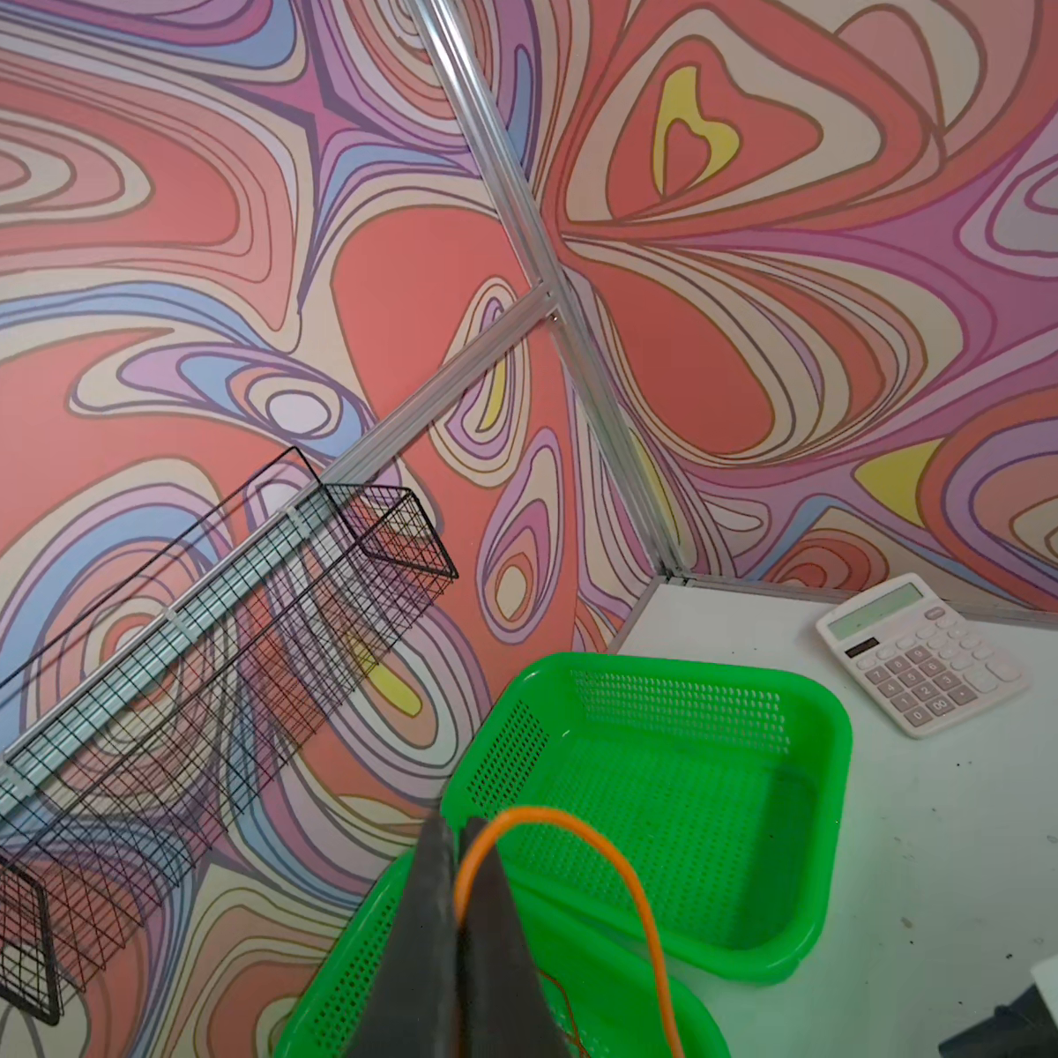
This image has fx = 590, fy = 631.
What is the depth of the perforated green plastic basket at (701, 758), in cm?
60.8
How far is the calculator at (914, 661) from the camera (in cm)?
60.5
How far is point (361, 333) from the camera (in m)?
0.650
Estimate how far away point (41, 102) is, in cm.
47.9
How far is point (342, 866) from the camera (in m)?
0.644
